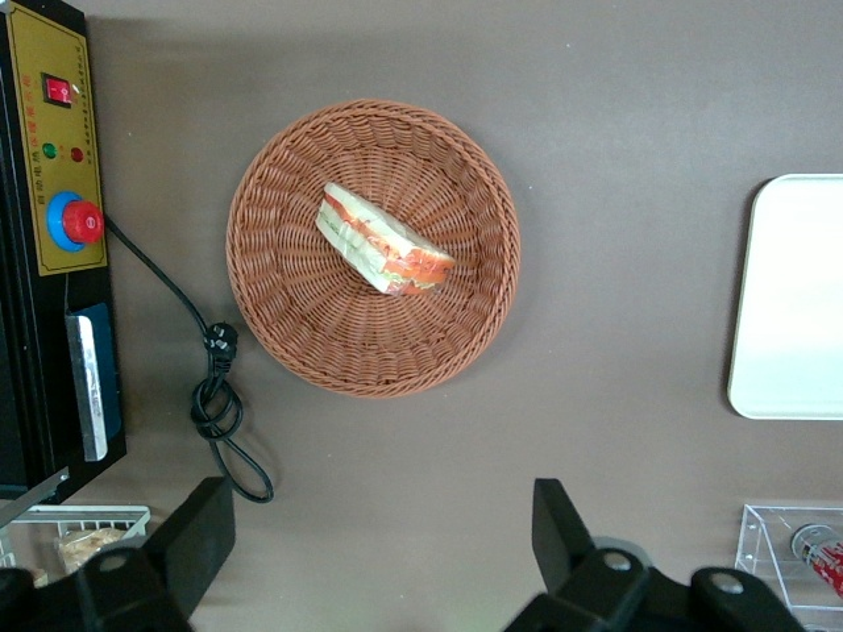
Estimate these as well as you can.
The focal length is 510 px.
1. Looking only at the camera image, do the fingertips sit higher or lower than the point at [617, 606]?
higher
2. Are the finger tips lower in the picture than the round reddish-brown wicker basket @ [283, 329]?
yep
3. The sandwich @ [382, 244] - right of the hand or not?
nope
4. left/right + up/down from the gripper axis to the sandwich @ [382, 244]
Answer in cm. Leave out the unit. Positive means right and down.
-2.3, -7.3
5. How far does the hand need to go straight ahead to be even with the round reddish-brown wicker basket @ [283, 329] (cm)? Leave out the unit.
38.2
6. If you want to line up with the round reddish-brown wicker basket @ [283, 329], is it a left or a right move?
left
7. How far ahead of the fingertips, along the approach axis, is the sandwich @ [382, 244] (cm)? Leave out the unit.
29.0
